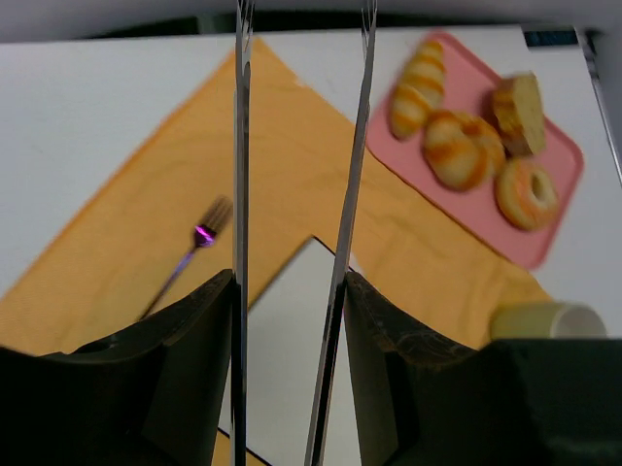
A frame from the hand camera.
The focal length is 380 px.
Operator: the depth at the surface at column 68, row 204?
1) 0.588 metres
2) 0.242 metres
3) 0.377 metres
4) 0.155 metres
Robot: 3) 0.377 metres
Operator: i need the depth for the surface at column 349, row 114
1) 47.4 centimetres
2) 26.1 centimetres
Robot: 1) 47.4 centimetres
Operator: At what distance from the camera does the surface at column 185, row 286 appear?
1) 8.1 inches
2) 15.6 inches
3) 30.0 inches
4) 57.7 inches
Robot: 2) 15.6 inches
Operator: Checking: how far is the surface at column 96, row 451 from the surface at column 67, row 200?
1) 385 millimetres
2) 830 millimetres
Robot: 1) 385 millimetres
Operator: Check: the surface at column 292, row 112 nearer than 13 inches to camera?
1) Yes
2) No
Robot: 2) No
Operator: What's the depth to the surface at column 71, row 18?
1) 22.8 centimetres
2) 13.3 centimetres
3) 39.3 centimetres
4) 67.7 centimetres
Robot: 3) 39.3 centimetres
